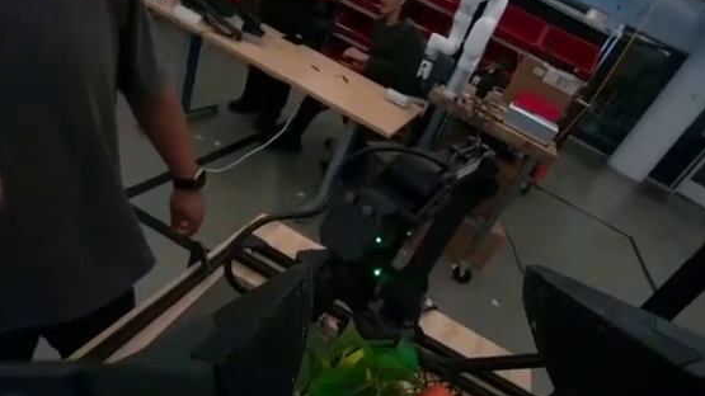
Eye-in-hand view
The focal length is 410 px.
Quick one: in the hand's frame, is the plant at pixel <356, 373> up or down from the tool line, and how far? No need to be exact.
Down by 14 cm

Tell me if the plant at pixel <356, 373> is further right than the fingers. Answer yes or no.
No

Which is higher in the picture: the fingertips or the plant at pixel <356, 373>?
The fingertips

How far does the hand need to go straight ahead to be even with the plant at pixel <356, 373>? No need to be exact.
13 cm

